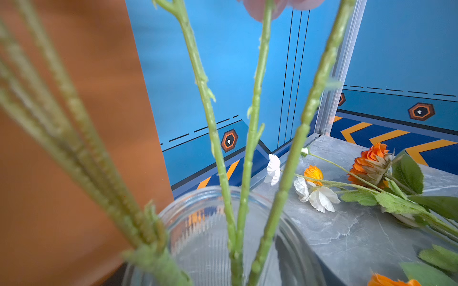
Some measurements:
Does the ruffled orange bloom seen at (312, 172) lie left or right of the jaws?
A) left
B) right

B

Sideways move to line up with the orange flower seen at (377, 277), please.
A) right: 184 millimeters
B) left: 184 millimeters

A

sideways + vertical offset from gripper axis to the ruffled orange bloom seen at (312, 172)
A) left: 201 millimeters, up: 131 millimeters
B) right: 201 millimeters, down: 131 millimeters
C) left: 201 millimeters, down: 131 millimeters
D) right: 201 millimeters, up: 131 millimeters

B

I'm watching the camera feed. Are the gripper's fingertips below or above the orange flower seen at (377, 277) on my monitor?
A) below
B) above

B

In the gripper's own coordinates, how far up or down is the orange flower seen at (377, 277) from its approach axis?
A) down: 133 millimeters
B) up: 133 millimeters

A

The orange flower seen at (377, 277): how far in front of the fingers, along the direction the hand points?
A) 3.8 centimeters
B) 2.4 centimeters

A

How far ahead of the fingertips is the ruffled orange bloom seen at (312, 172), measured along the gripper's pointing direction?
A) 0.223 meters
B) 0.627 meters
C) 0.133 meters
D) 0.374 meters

A

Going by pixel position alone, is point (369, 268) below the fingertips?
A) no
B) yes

B

